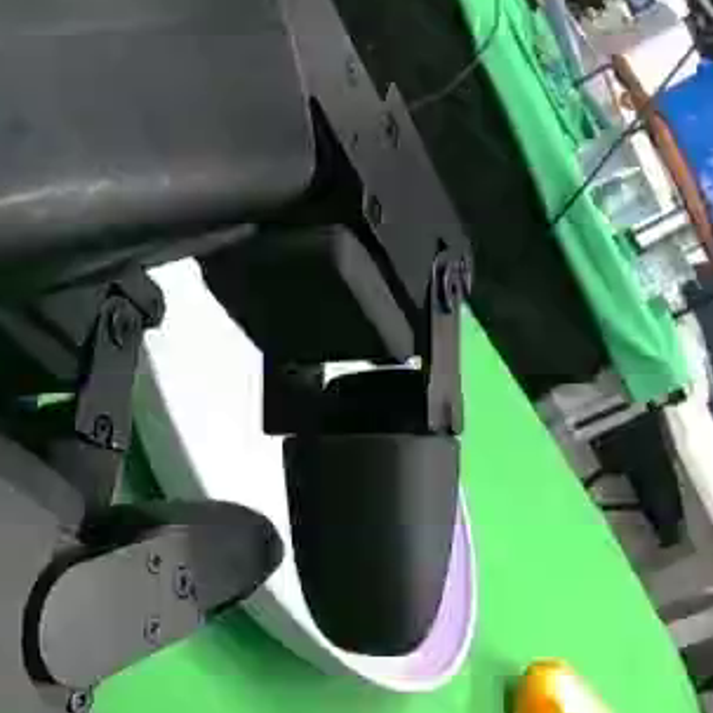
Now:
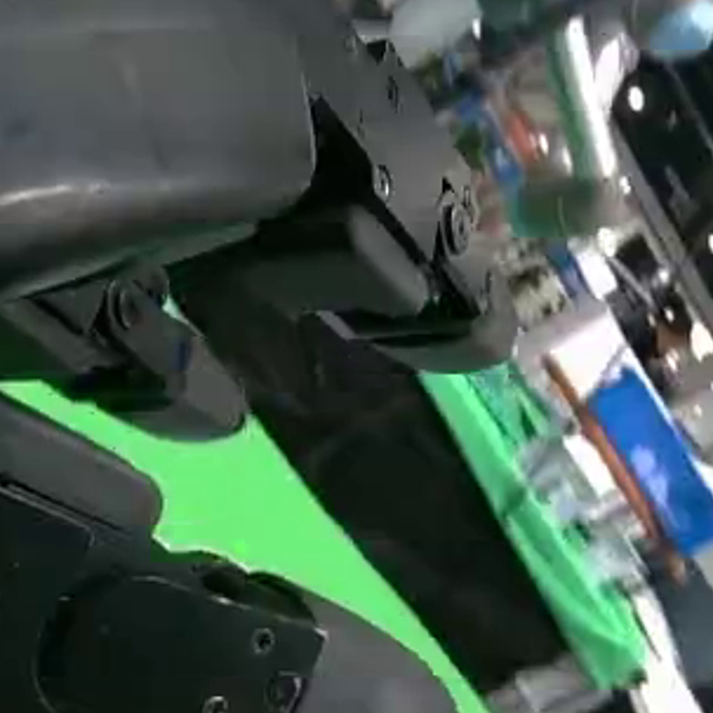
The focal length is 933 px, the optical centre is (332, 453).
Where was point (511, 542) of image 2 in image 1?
[562, 246]
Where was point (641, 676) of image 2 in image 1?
[678, 394]
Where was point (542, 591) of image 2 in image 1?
[589, 300]
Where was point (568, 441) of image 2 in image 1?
[633, 139]
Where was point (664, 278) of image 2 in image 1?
out of view
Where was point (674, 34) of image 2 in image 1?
out of view
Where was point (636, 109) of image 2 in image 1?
out of view
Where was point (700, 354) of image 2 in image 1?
out of view
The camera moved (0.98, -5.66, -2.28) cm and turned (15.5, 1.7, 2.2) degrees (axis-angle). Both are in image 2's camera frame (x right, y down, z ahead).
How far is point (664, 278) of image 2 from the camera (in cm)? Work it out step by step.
Match in image 1: out of view, so can't triangulate
Estimated depth ≈ 619.2 cm
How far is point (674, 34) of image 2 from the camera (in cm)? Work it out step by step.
Match in image 1: out of view, so can't triangulate
Estimated depth ≈ 154.7 cm
